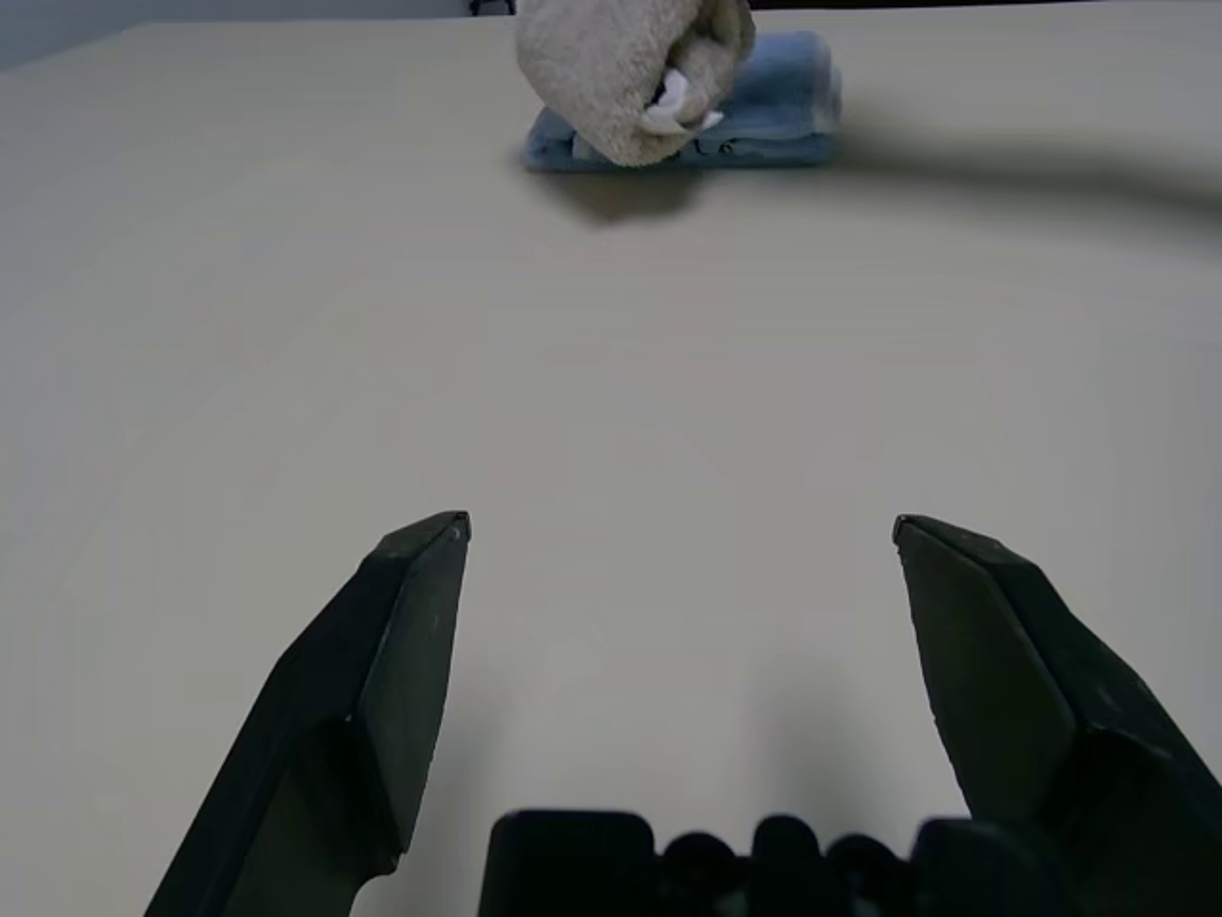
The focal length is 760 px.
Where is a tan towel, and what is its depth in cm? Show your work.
Position in the image: (596, 58)
Edge pixels: (531, 83), (732, 83)
Size in pixels = 732 - 531 = 201 px
Actual size ≈ 9.9 cm
Depth = focal length * actual size / size in pixels = 760 * 9.9 / 201 = 37.4 cm
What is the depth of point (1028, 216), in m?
0.364
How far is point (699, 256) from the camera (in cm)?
36.7
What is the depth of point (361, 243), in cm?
42.4
